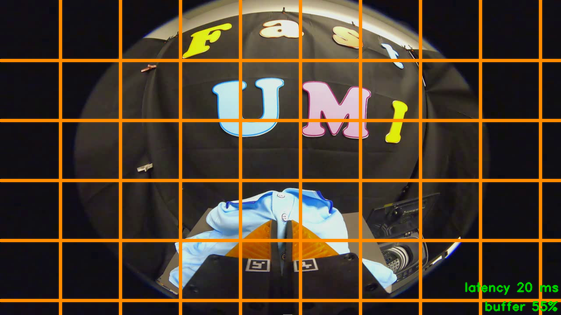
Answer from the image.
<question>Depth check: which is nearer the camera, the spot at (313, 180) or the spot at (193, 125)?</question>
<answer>The spot at (193, 125).</answer>
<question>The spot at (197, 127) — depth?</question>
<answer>Roughly 24 inches.</answer>
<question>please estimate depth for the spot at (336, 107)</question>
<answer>Roughly 23 inches.</answer>
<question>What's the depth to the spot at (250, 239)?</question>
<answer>Roughly 4 inches.</answer>
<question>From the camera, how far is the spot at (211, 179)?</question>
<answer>Roughly 28 inches.</answer>
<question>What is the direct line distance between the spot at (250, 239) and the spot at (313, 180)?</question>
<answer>Roughly 27 inches.</answer>
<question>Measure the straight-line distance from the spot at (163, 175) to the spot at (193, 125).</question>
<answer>Roughly 18 inches.</answer>
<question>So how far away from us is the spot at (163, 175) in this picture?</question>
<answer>Roughly 27 inches.</answer>
